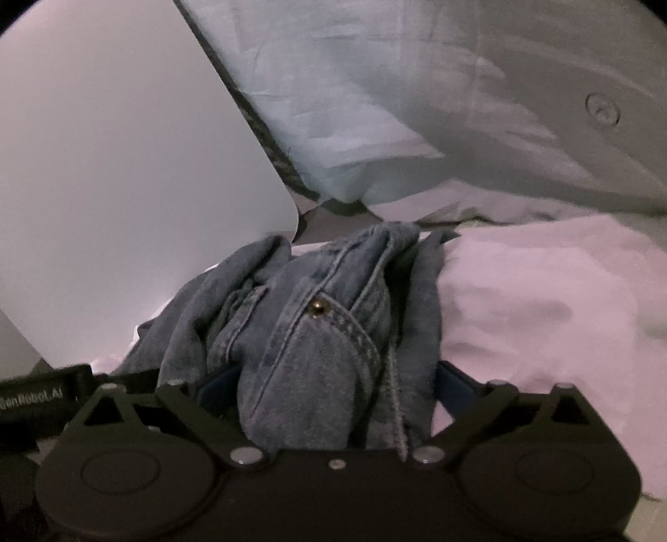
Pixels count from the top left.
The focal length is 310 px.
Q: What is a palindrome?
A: A palindrome is a word or phrase that reads the same forwards and backwards, such as "level".
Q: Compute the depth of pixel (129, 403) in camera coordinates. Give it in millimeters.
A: Around 67 millimeters.
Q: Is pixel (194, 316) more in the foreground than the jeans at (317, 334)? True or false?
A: False.
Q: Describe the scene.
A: A black gripper is around a bunched-up piece of blue-grey denim with visible seams and a metal rivet. Pale pinkish fabric lies to the right, and a large whitish fabric item with a round button-like mark is behind. A smooth, light-coloured panel stands at the upper left.
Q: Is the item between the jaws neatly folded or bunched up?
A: Bunched up
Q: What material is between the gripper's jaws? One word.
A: Denim
